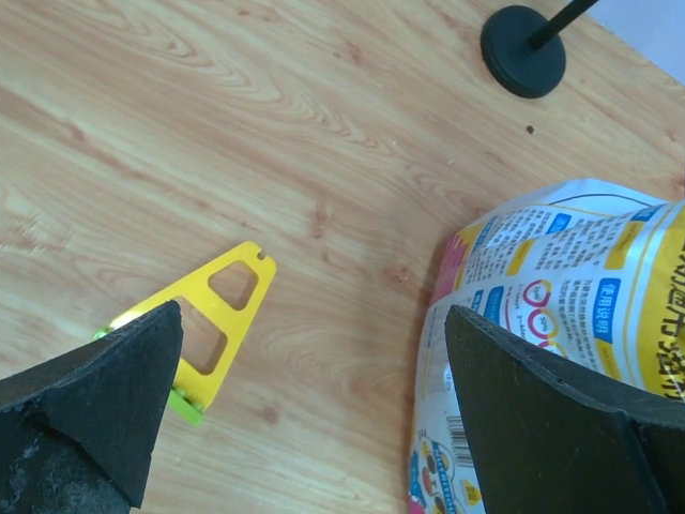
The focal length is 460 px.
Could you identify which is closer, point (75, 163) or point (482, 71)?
point (75, 163)

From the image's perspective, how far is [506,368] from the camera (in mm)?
107

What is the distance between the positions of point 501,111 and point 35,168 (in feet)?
1.499

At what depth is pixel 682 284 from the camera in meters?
0.223

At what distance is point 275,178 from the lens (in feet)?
1.342

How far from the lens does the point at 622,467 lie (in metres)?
0.066

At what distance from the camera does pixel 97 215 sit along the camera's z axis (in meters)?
0.350

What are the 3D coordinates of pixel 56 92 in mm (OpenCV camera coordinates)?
(-229, -131, 355)

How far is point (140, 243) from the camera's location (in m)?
0.358

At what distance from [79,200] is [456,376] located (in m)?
0.326

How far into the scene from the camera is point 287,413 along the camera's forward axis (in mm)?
374

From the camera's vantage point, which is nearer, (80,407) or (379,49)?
(80,407)

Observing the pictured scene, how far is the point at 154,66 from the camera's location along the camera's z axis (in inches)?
15.29

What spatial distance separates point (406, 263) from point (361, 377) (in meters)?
0.114

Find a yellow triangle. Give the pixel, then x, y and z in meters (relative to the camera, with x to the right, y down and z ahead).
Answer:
(219, 316), at (-0.096, 0.046, 0.355)

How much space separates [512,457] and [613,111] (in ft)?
2.008

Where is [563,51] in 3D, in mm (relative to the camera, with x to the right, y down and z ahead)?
(256, -238, 549)

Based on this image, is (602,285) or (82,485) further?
(602,285)
